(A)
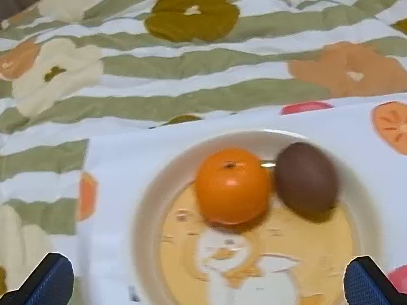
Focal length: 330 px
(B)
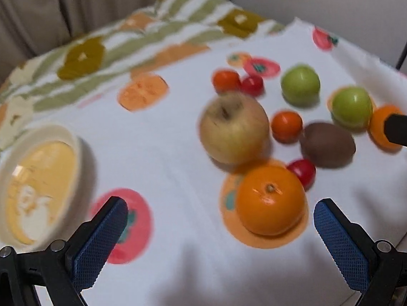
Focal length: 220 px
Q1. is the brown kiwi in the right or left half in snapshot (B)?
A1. right

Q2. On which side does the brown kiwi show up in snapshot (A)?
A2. right

